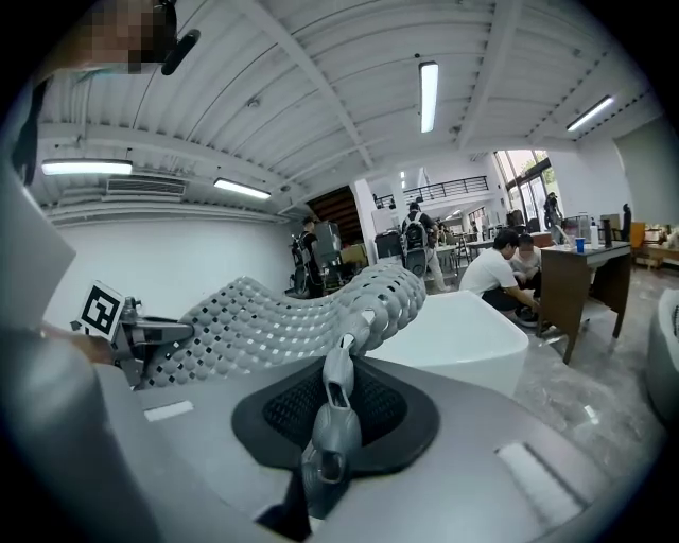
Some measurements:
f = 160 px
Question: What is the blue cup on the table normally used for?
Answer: It is normally used for holding a drink.

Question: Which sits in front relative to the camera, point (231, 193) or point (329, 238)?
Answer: Point (231, 193).

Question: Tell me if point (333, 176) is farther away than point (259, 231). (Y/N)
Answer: N.

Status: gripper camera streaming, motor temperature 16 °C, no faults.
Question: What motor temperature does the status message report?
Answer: 16 °C

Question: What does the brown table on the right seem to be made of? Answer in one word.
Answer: Wood

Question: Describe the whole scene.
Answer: This is a wide fisheye view of a large indoor room with a white ribbed ceiling and strip lights. A grey, woven-looking item with many small holes is in front of the camera, next to a smooth white surface. Several people are in the background, some standing with packs on their backs and others low down near a brown table.

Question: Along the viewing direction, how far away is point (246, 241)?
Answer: 3.61 meters.

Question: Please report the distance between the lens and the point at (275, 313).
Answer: 0.34 meters.

